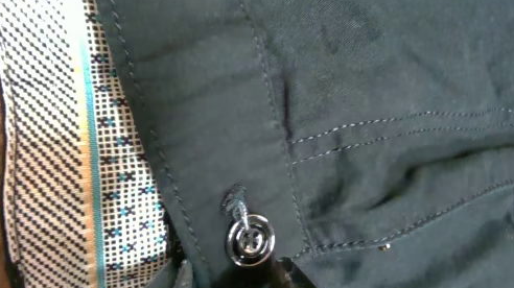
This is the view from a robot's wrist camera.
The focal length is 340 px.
Were the photo reflected across its vertical midline, where would the black cloth seen at (x=346, y=86) end up, right or left?
Left
Which side border of the image, left or right, has less space between it and the black cloth seen at (x=346, y=86)?
Right
